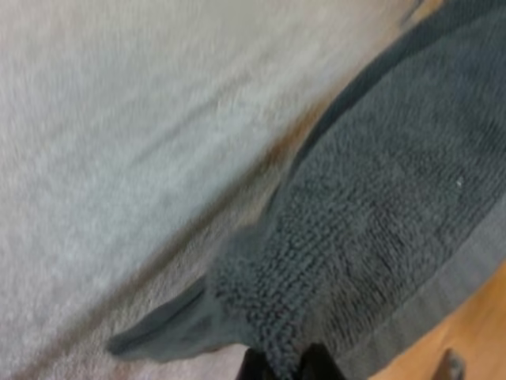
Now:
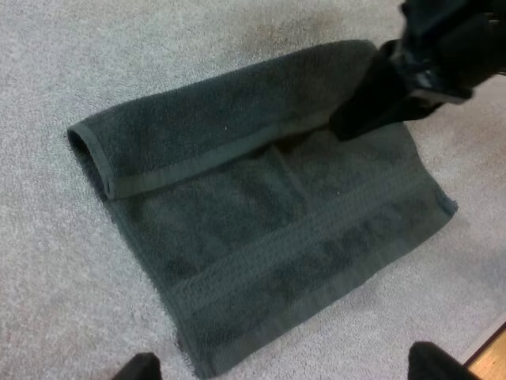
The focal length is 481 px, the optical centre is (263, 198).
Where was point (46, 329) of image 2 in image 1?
out of view
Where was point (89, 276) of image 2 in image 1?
out of view
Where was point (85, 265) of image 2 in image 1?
out of view
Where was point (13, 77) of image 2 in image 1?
out of view
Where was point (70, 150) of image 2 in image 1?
out of view
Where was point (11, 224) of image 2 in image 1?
out of view
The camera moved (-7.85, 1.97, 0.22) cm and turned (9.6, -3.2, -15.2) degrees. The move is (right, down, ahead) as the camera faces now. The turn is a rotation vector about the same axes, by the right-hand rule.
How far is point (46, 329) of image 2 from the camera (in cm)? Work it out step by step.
Match in image 1: out of view, so can't triangulate
Depth ≈ 27.7 cm
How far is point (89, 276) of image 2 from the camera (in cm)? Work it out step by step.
Match in image 1: out of view, so can't triangulate
Depth ≈ 29.5 cm
